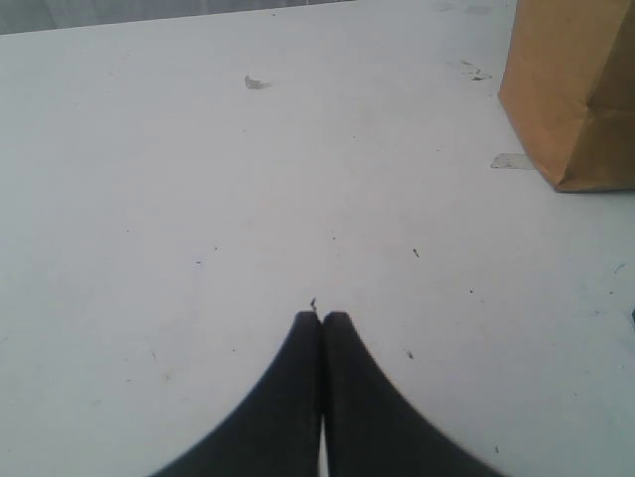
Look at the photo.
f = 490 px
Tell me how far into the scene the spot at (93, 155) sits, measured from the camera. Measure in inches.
About 16.4 in
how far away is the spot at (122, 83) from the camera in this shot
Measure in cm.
About 51.3 cm
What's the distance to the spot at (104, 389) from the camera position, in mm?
About 255 mm
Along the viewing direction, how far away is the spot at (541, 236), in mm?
About 326 mm
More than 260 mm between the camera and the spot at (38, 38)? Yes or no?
Yes
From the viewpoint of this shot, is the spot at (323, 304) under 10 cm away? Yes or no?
No
